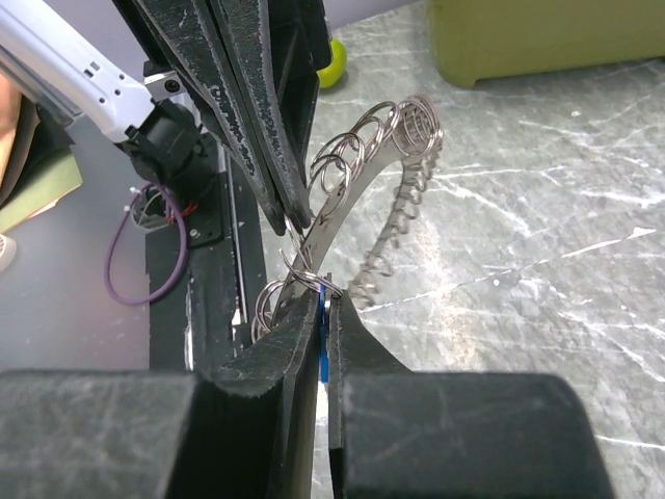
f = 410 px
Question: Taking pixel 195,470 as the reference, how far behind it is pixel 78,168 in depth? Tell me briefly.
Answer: 63.7cm behind.

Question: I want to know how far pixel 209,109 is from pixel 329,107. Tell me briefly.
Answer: Roughly 51.1cm.

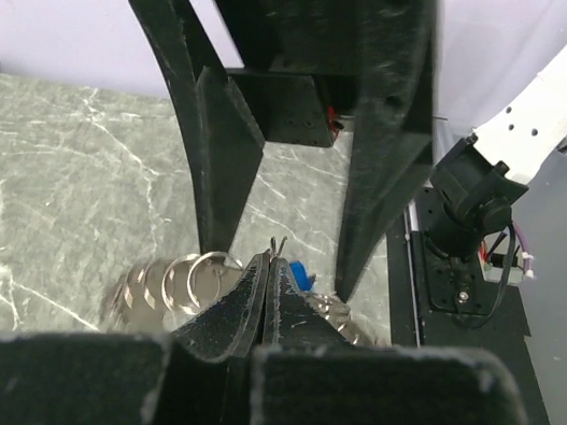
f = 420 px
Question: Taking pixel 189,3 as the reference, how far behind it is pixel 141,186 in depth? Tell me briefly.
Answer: 41.0cm behind.

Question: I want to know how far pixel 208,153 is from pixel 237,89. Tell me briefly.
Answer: Roughly 3.6cm.

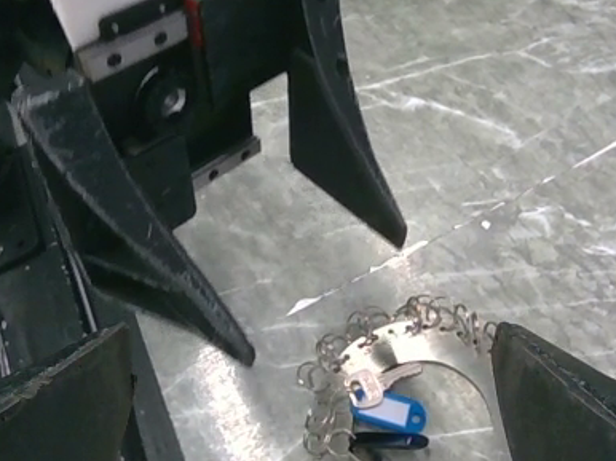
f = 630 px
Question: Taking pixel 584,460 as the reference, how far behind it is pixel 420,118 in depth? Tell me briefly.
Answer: 39.8cm behind.

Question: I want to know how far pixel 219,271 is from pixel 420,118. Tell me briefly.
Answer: Roughly 19.4cm.

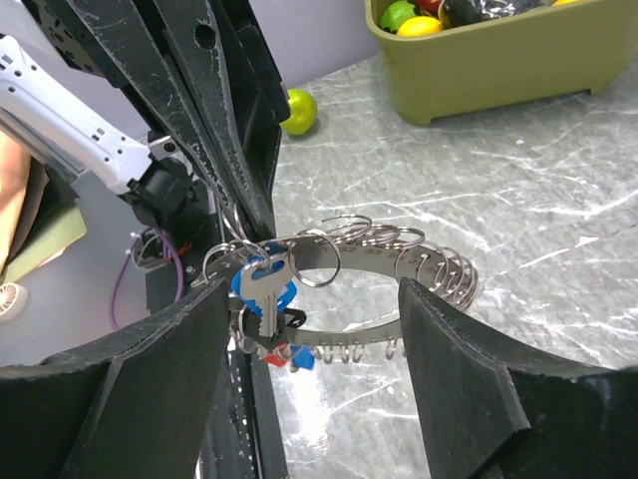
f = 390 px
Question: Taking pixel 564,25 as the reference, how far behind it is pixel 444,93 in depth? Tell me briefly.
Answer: 9.9cm behind.

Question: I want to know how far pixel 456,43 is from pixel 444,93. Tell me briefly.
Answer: Roughly 8.7cm.

